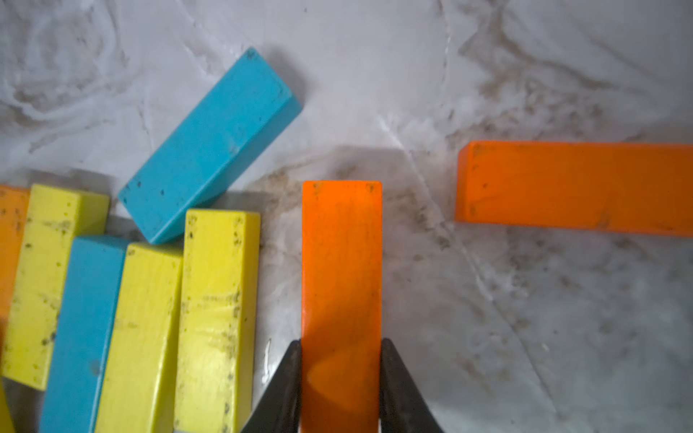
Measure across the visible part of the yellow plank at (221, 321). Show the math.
Physical size ≈ 3.2 cm
Edge pixels: (179, 320), (255, 323)
Apparent size = sqrt((255 - 179)^2 + (323 - 320)^2) = 76 px
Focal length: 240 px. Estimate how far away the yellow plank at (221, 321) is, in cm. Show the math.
Depth = focal length * physical size / apparent size = 240 * 3.2 / 76 = 10.1 cm
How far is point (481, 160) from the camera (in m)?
0.090
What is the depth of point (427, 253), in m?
0.105
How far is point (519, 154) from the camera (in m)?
0.089
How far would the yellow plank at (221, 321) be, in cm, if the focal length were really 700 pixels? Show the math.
Depth = focal length * physical size / apparent size = 700 * 3.2 / 76 = 29.5 cm
